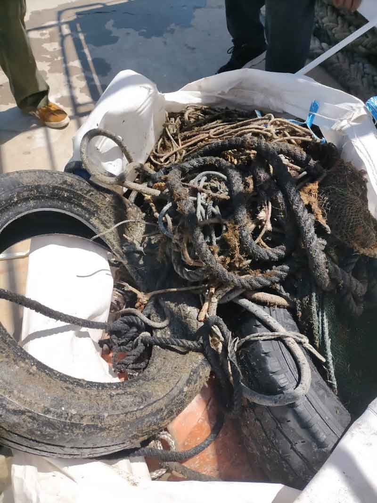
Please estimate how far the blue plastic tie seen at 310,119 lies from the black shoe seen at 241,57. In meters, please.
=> 0.90 m
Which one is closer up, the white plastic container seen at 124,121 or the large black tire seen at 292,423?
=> the large black tire
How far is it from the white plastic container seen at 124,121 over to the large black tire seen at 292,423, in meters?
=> 1.01 m
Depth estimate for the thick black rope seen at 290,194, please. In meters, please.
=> 1.56 m
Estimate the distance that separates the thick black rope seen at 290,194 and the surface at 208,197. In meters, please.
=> 0.22 m
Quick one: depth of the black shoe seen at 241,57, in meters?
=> 2.53 m
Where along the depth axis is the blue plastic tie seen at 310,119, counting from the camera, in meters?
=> 1.76 m
